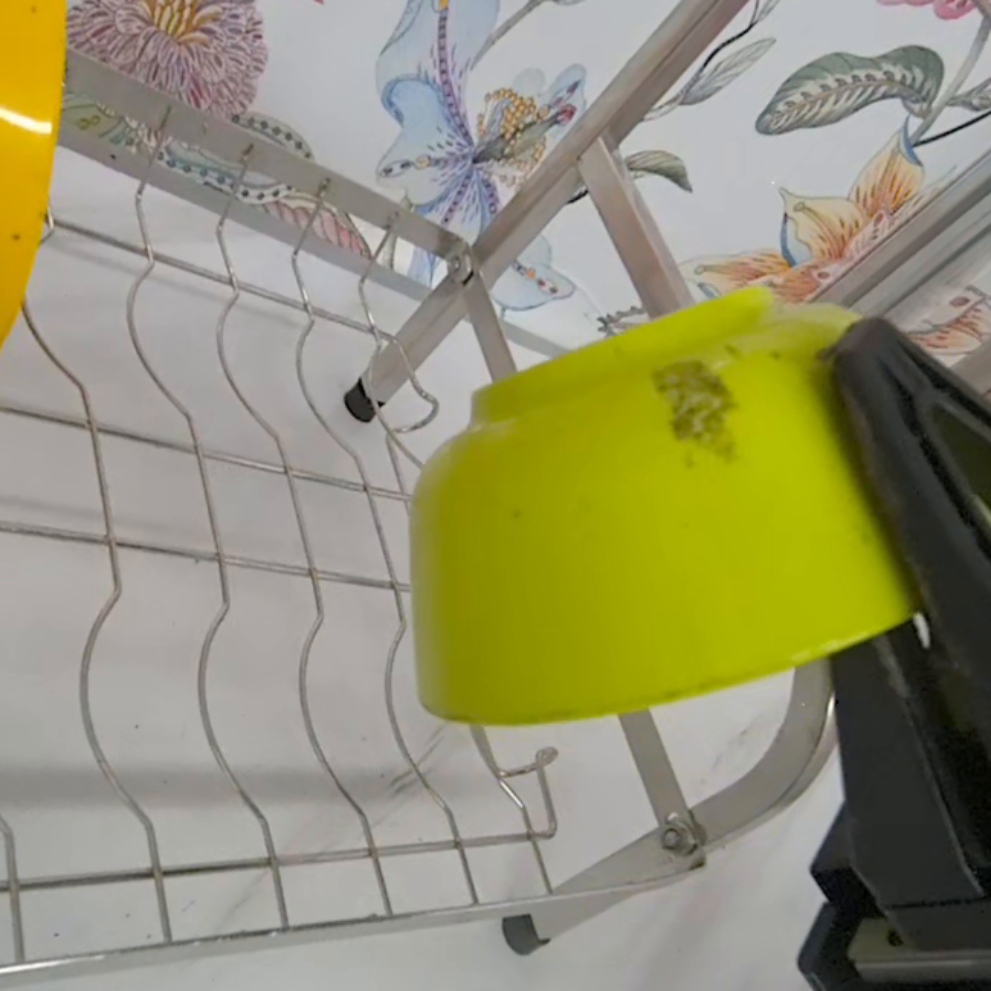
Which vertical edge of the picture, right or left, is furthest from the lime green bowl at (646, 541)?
left
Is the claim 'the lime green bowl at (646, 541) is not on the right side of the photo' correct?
no
